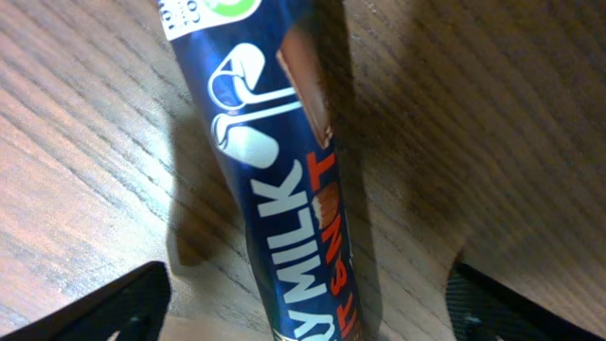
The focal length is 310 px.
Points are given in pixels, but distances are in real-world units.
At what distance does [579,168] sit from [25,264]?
17.4cm

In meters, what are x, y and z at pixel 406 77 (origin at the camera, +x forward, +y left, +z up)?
(0.073, -0.024, 0.022)

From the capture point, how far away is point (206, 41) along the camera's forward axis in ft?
0.162

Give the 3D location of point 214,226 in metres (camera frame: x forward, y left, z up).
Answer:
(0.094, 0.028, -0.017)

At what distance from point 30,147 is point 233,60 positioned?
0.254ft

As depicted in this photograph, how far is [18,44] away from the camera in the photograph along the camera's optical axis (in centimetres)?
7.6

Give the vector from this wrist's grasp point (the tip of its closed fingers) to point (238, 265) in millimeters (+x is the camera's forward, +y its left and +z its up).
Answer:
(4, 21, 3)

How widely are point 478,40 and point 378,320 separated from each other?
90mm

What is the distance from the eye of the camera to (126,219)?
0.095 m

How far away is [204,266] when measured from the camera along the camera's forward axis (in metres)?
0.101

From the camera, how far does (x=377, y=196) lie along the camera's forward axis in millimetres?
86

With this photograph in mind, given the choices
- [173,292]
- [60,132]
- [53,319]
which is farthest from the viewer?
[173,292]

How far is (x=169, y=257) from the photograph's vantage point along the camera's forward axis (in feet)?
0.328

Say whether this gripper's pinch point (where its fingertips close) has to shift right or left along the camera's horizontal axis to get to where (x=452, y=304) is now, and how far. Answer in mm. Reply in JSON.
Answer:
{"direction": "right", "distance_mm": 46}

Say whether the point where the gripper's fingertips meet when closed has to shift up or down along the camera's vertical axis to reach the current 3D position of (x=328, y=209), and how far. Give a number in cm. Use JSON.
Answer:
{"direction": "up", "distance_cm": 2.6}

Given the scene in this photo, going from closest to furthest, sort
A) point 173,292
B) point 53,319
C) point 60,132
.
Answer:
1. point 53,319
2. point 60,132
3. point 173,292

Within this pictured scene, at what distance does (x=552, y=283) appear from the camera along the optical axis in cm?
9.4

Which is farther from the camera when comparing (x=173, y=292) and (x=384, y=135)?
(x=173, y=292)

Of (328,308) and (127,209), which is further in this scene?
(127,209)

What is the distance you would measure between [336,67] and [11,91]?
86 mm

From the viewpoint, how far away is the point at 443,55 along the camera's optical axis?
7.1 centimetres

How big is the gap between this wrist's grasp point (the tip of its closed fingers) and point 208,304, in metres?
0.037

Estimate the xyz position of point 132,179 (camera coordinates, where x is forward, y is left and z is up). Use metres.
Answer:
(0.089, 0.050, -0.003)

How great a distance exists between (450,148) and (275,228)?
0.050 m

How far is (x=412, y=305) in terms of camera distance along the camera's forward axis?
0.333 ft

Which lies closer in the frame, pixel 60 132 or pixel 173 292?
pixel 60 132

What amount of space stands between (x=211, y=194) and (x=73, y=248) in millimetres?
55
